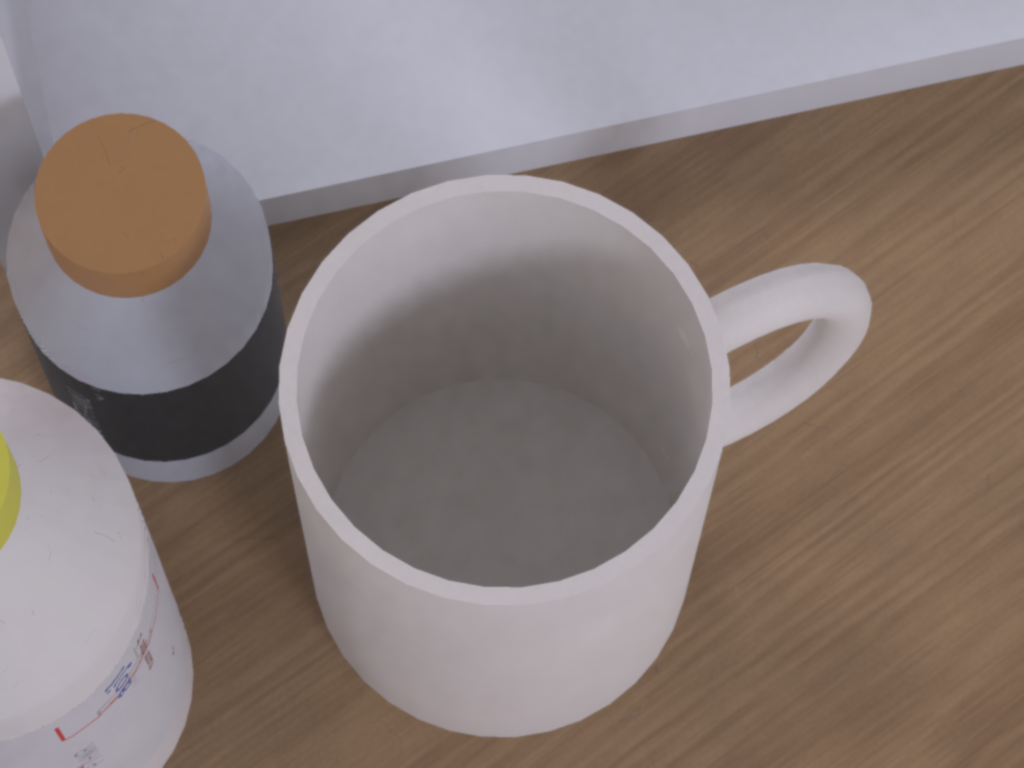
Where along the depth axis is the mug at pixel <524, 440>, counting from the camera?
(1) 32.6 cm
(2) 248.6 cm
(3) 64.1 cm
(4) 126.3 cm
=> 3
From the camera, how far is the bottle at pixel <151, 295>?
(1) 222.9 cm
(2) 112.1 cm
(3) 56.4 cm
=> 3
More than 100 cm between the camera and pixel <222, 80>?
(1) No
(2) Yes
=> 1
